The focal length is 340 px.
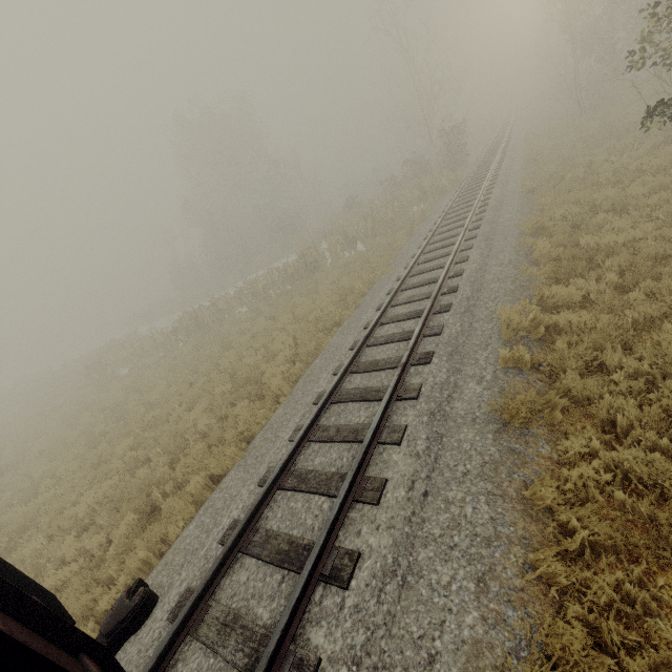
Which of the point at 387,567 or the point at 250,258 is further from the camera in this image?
the point at 250,258

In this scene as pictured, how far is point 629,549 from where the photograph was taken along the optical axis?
11.5ft

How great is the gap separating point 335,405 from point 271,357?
223 inches

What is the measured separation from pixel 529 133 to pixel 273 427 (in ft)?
109

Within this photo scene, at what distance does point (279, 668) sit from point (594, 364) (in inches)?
232

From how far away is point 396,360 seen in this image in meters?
7.36

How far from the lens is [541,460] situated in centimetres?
449

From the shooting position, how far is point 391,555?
3965 mm

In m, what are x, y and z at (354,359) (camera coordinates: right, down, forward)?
(0.45, 0.58, 8.20)

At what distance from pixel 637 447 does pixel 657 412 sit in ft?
1.98

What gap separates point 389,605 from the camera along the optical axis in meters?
3.59

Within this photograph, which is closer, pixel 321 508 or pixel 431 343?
pixel 321 508

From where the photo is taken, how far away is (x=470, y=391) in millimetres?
5801

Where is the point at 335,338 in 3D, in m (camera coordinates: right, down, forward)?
(-0.02, 0.08, 10.55)

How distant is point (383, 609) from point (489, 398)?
11.0 ft

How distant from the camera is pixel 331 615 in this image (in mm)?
3654

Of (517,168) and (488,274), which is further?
(517,168)

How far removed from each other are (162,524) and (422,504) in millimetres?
5563

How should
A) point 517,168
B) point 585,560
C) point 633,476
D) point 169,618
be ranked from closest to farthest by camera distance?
point 585,560 → point 633,476 → point 169,618 → point 517,168

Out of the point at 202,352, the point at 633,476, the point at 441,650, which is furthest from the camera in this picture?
the point at 202,352

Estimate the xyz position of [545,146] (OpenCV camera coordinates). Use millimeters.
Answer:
(13034, -11792, 20906)

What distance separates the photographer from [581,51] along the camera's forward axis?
23047 millimetres
